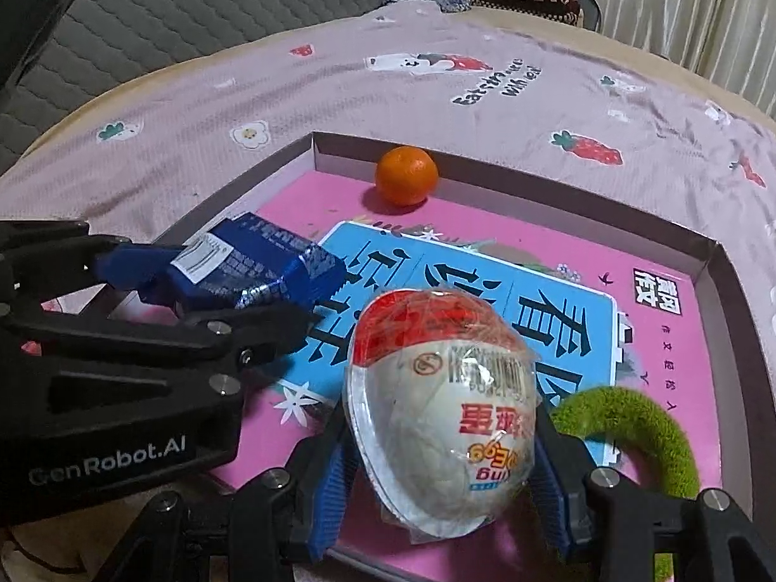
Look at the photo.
Query: Find which of the blue packet at [246, 261] and the orange at [405, 172] lies farther from the camera.
Result: The orange
Query: Determine the distance from the blue packet at [246, 261] to the orange at [405, 172]. Give it in inches. Roughly is fine.
Result: 5in
